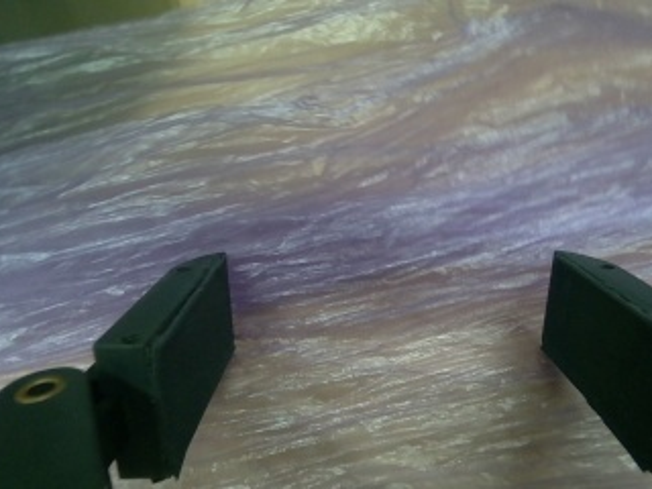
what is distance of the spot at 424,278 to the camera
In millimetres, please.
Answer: I'd say 140 mm.
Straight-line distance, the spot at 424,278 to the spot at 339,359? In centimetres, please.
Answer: My estimate is 3.7 cm.
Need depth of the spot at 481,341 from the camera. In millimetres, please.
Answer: I'd estimate 133 mm.
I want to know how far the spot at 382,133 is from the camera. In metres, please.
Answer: 0.154 m from the camera.
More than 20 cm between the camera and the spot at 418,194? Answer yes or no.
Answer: No
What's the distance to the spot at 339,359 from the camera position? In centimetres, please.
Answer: Estimated at 13.3 cm.
